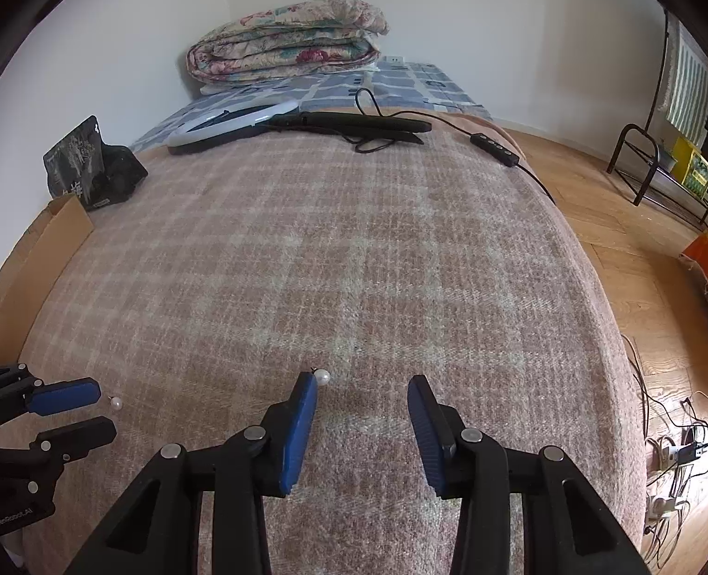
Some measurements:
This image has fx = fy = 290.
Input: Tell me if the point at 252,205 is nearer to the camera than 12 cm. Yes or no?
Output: No
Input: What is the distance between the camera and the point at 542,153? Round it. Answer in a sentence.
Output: That's 110 cm.
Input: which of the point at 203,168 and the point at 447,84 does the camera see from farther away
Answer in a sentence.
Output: The point at 447,84 is the more distant one.
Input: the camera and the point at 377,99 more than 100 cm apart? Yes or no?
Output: No
